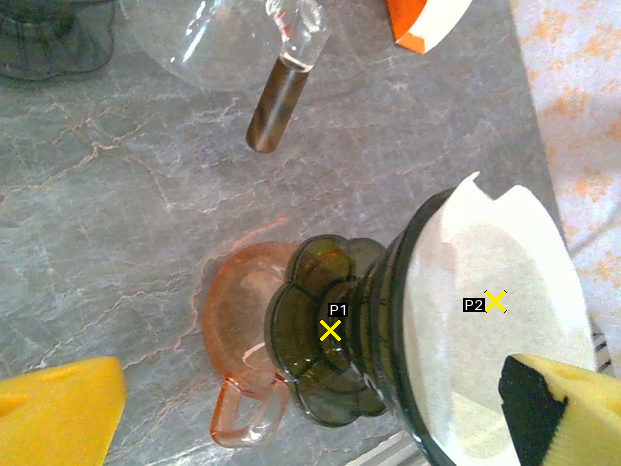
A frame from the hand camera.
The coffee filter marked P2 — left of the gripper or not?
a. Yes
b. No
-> b
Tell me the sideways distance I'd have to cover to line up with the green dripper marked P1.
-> right 0.9 centimeters
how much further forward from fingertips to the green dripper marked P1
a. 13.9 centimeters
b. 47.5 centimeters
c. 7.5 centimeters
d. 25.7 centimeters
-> c
